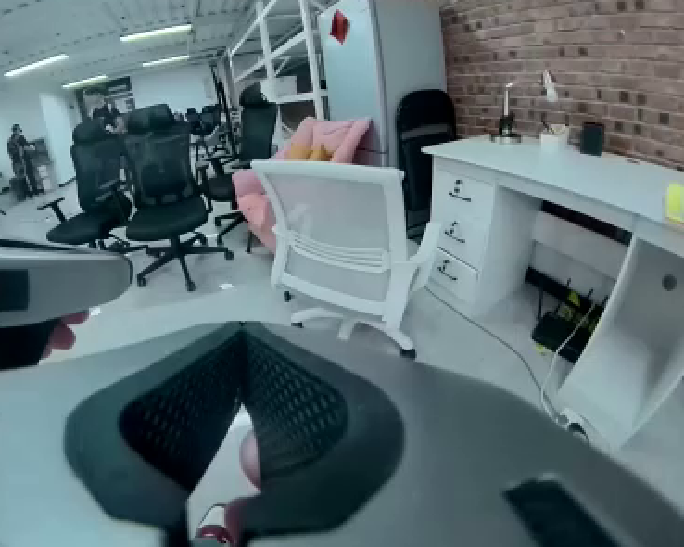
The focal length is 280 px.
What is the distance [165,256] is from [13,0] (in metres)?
3.787

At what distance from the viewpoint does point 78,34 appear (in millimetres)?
2091

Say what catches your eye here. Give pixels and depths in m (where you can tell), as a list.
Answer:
- chair [343,241]: 0.901 m
- desk [599,193]

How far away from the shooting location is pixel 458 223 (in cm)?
129.4

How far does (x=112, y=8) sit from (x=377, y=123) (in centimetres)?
446.6

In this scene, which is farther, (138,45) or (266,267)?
(138,45)

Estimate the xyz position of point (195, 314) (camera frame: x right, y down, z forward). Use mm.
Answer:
(-785, 266, 1464)

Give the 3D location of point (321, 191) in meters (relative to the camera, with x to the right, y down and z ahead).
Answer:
(-0.049, -0.220, 0.760)

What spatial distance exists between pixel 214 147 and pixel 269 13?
2382 mm

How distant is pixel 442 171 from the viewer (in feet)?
4.097

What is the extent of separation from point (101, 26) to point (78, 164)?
3.724 m

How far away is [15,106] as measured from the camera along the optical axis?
85.33 inches

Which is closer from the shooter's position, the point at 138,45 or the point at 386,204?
the point at 386,204

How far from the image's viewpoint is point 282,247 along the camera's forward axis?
1.061 metres

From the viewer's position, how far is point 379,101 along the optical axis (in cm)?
130.2

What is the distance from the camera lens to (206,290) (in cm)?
162.6

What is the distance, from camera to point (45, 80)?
229.9 centimetres

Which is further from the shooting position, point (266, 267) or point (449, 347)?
point (266, 267)
